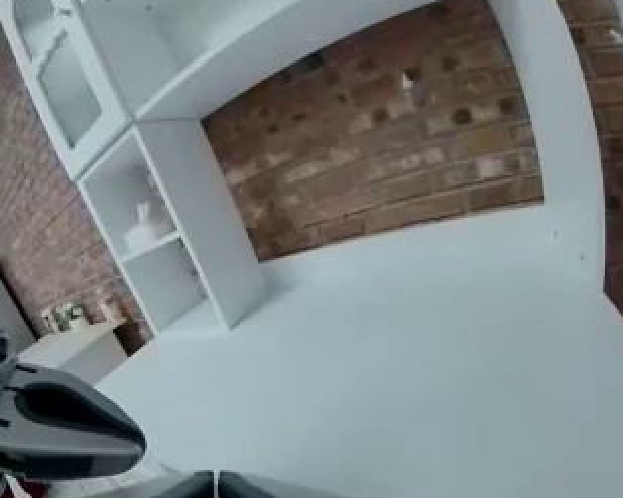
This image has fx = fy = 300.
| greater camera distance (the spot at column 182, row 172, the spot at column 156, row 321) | spot at column 156, row 321 |
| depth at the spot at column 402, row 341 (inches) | 19 |
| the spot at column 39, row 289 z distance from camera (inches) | 60 |
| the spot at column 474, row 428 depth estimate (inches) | 11 |
